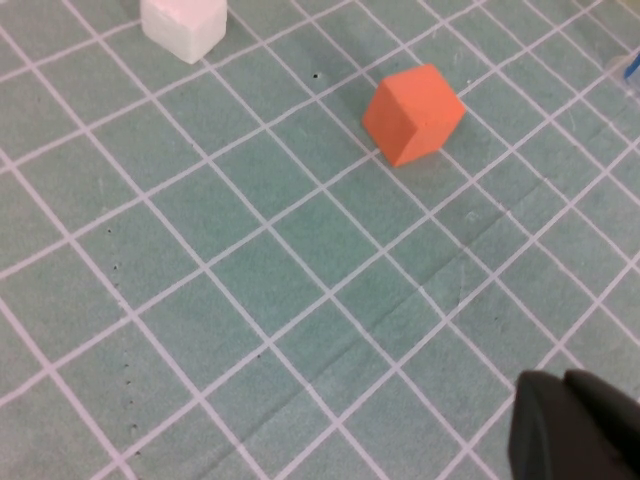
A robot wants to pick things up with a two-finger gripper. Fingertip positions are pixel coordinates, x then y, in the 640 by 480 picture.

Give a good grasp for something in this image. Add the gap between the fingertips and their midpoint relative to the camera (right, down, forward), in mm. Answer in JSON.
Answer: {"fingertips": [[372, 88], [434, 172]], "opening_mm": 65, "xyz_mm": [52, -69, 352]}

